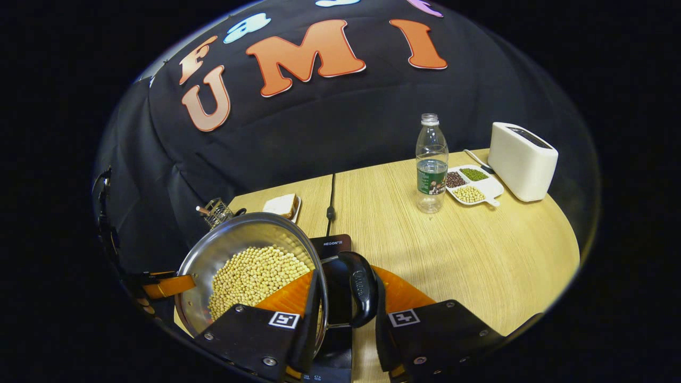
How much farther from the viewer is the point at 263,165 than the point at 450,220, in centimeters? No need to be exact. Answer: 33
How much farther from the viewer is the point at 205,229 than the point at 450,235, in centimeters? No need to be exact. Answer: 42
How much farther from the viewer is the point at 295,182 than the point at 442,164, in centimeters? No need to be exact. Answer: 37
